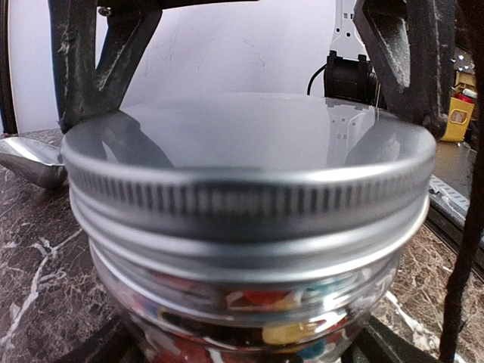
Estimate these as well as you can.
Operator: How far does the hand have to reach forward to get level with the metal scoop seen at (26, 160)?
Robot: Approx. 128mm
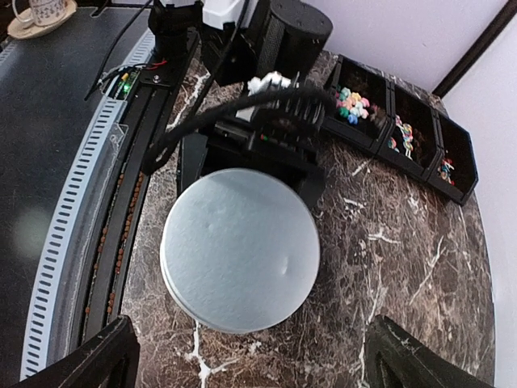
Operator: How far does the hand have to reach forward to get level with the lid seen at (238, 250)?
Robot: Approx. 51mm
